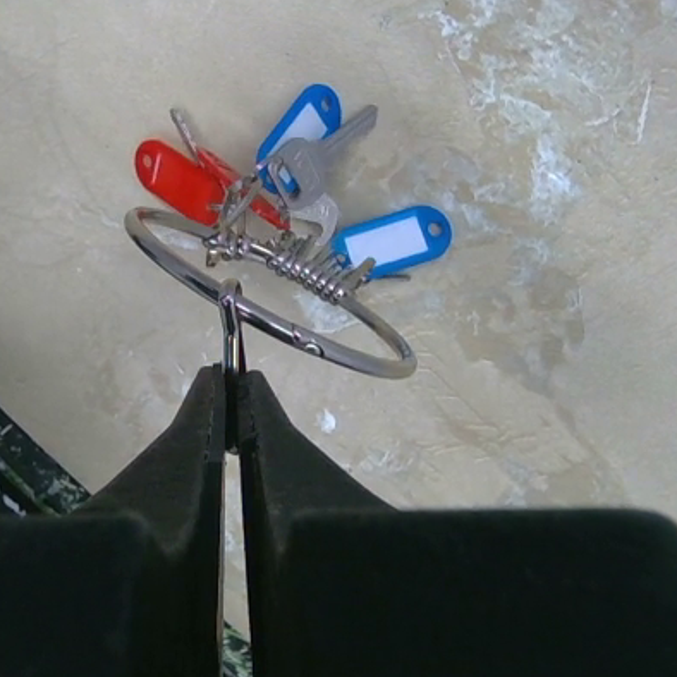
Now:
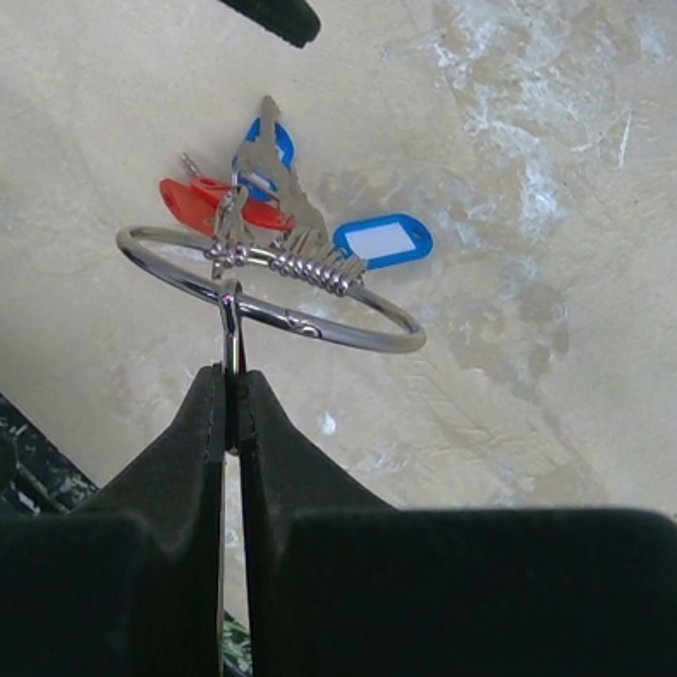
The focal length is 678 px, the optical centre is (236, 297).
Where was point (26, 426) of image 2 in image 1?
[11, 426]
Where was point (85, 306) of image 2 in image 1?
[68, 299]
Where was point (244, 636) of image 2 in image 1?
[243, 642]
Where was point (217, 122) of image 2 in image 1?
[205, 100]
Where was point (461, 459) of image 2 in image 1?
[469, 457]
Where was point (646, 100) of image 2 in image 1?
[667, 69]
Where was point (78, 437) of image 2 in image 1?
[64, 437]
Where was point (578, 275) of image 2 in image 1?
[593, 259]
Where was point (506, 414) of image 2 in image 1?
[516, 409]
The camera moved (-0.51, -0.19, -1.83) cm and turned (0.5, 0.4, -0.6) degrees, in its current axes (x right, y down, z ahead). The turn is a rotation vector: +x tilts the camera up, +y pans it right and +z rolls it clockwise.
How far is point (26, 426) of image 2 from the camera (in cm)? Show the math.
Match in image 1: (11, 426)
Lens distortion: small
With the camera's turn undone = (11, 426) rotated by (-0.5, -0.4, 0.6) degrees = (4, 430)
Shift in x = 4 - 26 = -22 px
Pixels from centre = 4 - 236 = -232 px
Depth = (focal length * move right - pixels from centre * move ahead) / shift = (678 * (-0.51) - (-232) * (-1.83)) / (-22) = (-345.78 - 424.56) / (-22) = -770.34 / (-22) = 35.0 cm
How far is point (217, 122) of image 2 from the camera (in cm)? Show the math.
Match in image 1: (205, 100)
Lens distortion: small
With the camera's turn undone = (205, 100) rotated by (-0.5, -0.4, 0.6) degrees = (202, 106)
Shift in y = 106 - 122 = -16 px
Pixels from centre = 106 - 297 = -191 px
Depth = (focal length * move down - pixels from centre * move ahead) / shift = (678 * (-0.19) - (-191) * (-1.83)) / (-16) = (-128.82 - 349.53) / (-16) = -478.35 / (-16) = 29.9 cm
